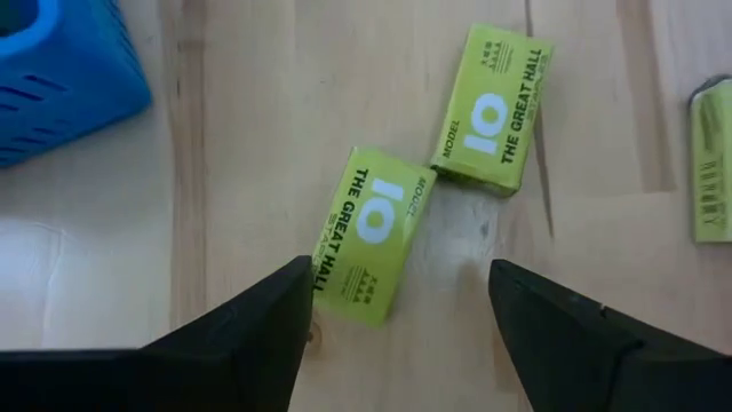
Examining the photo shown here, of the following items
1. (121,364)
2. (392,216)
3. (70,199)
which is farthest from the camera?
(70,199)

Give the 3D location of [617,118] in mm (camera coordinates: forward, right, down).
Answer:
(130, 87, -33)

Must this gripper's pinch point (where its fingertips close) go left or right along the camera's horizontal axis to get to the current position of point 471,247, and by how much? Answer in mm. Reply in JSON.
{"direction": "right", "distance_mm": 24}

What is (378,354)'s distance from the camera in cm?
11.9

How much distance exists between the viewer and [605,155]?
12.7 cm

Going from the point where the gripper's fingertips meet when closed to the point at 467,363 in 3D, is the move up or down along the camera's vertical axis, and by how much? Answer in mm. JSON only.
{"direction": "down", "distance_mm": 29}

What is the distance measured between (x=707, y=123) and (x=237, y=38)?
0.551 feet

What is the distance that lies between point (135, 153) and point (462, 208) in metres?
0.118

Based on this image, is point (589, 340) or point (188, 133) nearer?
point (589, 340)

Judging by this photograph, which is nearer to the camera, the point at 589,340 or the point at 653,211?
the point at 589,340

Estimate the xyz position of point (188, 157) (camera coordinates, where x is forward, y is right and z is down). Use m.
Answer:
(0.131, -0.065, -0.019)

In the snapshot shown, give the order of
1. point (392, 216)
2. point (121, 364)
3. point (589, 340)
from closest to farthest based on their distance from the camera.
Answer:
point (121, 364)
point (589, 340)
point (392, 216)

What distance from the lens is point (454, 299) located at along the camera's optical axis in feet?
0.397

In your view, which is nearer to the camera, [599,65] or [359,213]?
[359,213]

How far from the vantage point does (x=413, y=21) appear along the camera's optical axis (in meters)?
0.138

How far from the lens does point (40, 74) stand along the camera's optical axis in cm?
8.7

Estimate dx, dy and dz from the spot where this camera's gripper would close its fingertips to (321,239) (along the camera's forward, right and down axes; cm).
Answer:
(0.2, -2.4, -1.1)

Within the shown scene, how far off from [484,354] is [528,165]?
0.213ft

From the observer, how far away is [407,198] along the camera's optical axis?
0.363ft

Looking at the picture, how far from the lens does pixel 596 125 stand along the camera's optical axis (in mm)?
129

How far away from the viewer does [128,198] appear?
0.130m

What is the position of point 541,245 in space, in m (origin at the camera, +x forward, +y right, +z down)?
(0.123, 0.057, 0.011)

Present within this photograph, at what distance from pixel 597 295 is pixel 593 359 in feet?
0.216

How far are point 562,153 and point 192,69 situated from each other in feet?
0.450

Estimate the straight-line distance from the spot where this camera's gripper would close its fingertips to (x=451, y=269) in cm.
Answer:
2.1

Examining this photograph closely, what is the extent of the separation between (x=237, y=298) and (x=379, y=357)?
0.191 ft

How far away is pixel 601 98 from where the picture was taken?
0.131 m
